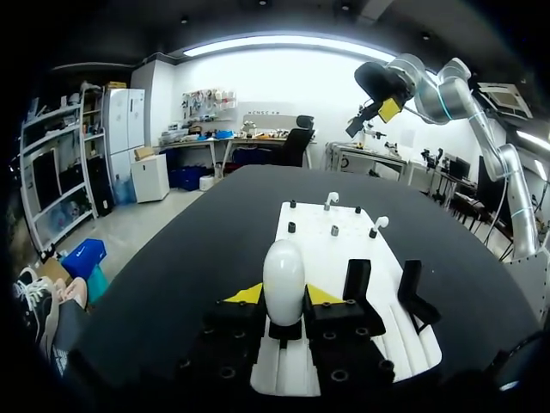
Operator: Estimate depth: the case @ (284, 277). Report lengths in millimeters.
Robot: about 94 millimeters
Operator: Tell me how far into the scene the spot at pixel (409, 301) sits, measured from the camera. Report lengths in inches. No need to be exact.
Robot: about 5 inches
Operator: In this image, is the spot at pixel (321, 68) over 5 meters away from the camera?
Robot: nope
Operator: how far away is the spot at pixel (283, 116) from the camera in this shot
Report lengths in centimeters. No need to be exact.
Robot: about 268 centimeters
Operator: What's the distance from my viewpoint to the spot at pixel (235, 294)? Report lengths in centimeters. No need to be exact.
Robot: about 16 centimeters
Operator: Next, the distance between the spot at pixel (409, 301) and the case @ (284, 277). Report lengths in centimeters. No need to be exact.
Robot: about 13 centimeters
